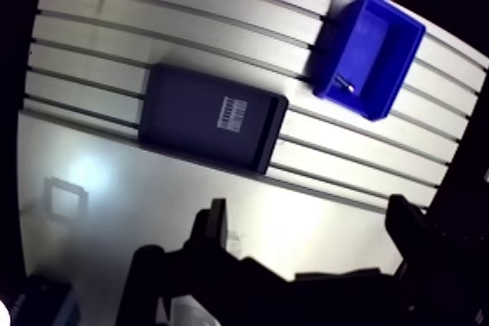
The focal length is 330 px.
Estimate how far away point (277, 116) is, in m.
0.490
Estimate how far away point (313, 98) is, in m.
0.510
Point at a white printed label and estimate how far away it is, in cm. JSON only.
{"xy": [232, 114], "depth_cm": 51.0}
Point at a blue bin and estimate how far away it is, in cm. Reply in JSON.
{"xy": [363, 66], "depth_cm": 48.8}
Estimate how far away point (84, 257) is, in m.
0.608
